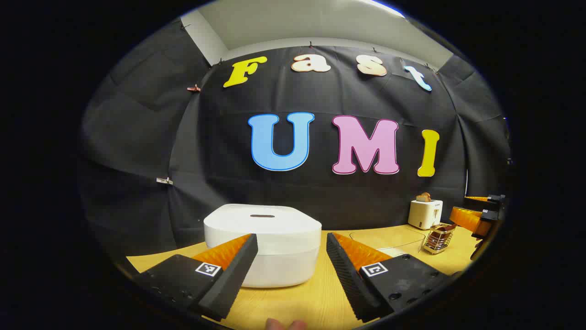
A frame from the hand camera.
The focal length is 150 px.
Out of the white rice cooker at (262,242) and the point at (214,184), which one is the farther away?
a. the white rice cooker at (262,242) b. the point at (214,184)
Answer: b
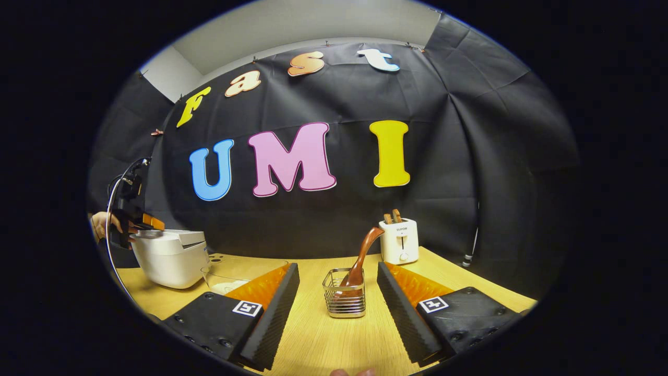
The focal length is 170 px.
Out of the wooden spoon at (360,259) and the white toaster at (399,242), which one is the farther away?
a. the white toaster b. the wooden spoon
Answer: a
